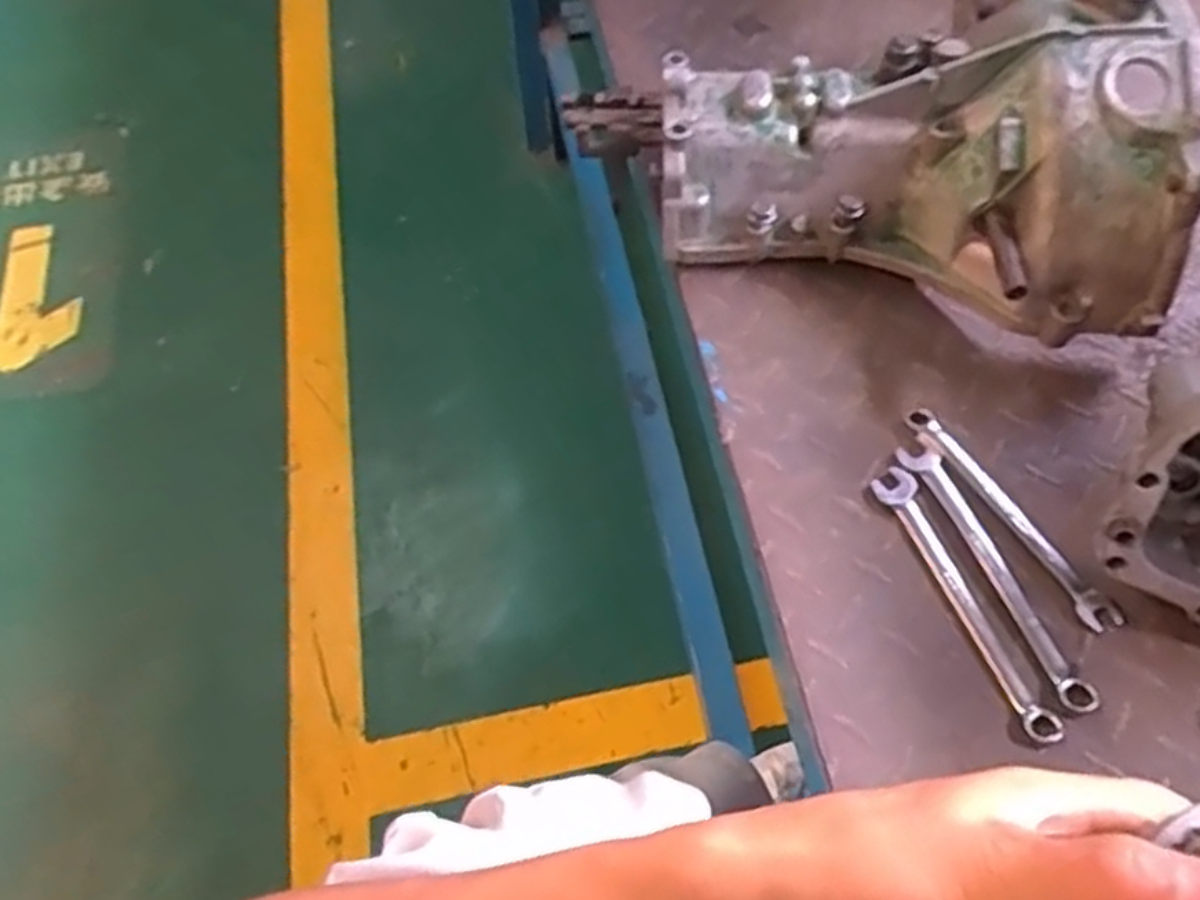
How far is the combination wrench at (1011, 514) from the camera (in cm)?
53.9
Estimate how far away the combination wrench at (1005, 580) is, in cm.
52.2
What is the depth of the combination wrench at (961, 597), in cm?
51.3
